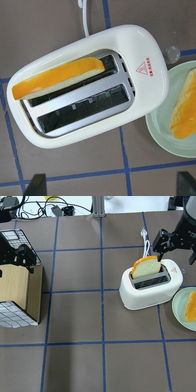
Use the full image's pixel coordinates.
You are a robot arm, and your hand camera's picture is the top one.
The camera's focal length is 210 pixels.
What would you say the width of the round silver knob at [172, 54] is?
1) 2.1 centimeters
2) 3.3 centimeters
1
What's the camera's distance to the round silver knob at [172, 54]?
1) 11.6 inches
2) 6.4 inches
1
